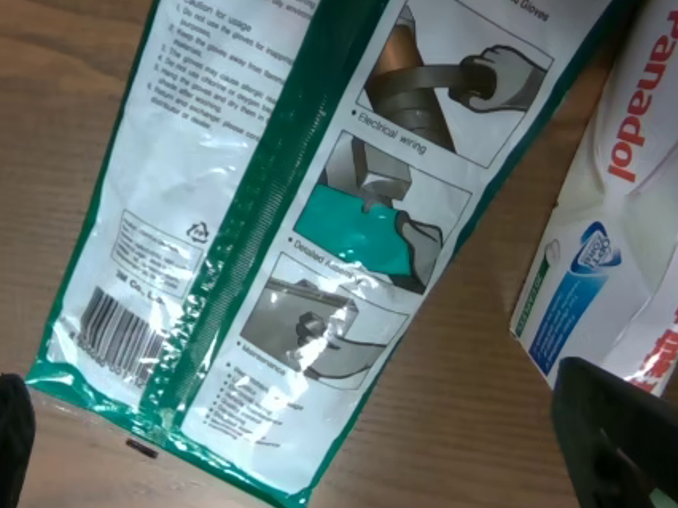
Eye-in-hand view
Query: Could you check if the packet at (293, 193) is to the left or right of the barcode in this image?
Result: right
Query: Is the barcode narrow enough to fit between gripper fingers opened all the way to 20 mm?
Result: nope
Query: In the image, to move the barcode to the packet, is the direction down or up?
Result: up
